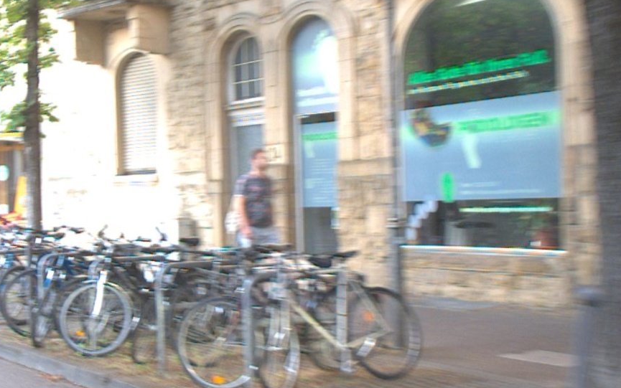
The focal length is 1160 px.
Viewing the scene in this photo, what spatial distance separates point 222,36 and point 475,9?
4483 mm

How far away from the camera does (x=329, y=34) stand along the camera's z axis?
54.3 feet

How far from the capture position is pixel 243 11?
17.7 m

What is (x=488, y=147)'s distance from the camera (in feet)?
45.7

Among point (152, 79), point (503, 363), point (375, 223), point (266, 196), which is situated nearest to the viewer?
point (503, 363)

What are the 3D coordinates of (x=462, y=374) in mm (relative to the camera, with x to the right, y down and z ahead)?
(1158, 1325, 9085)

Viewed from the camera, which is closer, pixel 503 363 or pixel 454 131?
pixel 503 363

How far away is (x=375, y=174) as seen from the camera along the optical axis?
1555 centimetres

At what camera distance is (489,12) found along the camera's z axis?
1545 cm

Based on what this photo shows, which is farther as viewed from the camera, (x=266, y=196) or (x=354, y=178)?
(x=354, y=178)

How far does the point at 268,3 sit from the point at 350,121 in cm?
243

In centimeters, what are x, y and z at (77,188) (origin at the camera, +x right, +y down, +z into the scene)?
(-425, -10, 2088)

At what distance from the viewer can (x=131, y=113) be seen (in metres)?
20.2

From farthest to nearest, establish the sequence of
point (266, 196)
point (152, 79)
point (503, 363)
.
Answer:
1. point (152, 79)
2. point (266, 196)
3. point (503, 363)

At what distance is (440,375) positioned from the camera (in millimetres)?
9009

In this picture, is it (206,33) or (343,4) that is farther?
(206,33)

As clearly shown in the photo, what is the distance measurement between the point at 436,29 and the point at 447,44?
181 centimetres

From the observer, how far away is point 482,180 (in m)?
14.1

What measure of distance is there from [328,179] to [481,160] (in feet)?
10.6

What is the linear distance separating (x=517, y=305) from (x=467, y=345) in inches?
110

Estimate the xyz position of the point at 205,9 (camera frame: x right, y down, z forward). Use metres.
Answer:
(-1.66, -2.80, 18.35)

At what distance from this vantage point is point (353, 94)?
628 inches

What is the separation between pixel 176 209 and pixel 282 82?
10.6ft
